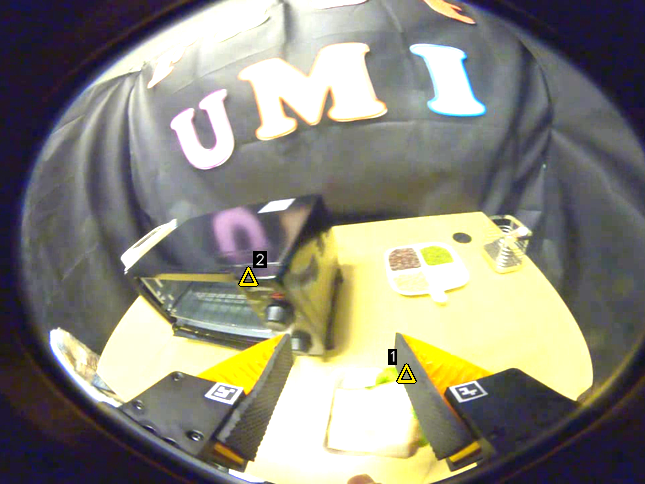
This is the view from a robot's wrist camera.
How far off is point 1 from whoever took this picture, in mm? 94 mm
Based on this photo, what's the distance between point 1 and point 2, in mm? 161 mm
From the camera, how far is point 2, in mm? 197 mm
